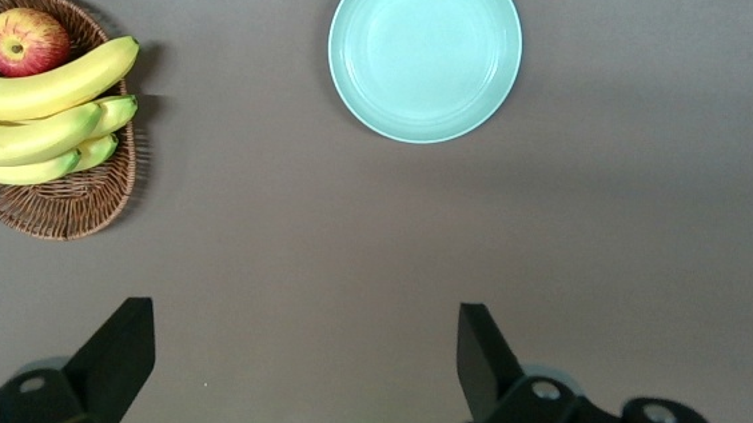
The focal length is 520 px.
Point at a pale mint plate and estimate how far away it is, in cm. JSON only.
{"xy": [425, 34], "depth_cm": 55.1}
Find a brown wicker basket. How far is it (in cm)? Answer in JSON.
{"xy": [70, 207], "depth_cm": 60.4}
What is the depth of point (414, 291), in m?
0.62
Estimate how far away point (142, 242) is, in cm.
62.4
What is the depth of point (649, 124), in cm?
56.6
